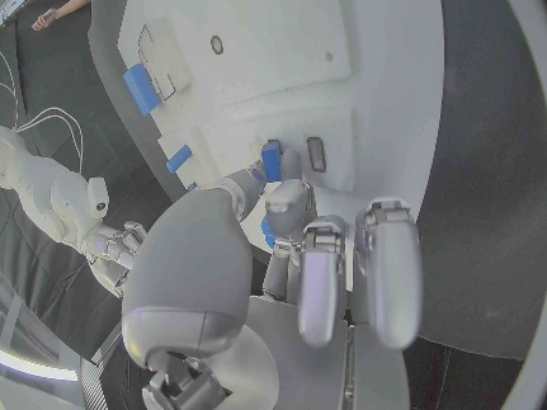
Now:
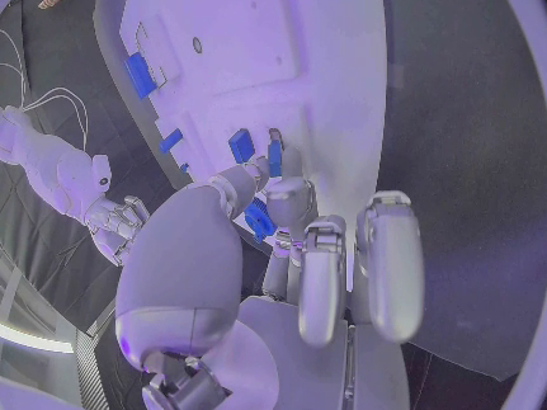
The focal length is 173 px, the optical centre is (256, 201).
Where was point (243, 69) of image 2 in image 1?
[279, 69]
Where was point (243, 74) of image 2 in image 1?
[278, 75]
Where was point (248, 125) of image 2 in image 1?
[278, 134]
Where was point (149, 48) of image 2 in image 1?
[154, 55]
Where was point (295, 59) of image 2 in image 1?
[348, 56]
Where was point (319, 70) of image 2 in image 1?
[373, 70]
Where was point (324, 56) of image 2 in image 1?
[380, 55]
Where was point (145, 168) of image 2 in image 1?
[145, 190]
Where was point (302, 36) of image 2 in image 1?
[356, 31]
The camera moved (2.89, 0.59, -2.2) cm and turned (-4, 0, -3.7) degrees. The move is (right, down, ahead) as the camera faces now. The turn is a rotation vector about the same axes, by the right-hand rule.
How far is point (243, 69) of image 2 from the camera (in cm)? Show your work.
Same point in image 1: (279, 69)
Lens distortion: too large to triangulate
Depth ≈ 11.5 cm
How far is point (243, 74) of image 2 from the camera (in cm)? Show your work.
Same point in image 1: (278, 75)
Lens distortion: too large to triangulate
Depth ≈ 11.8 cm
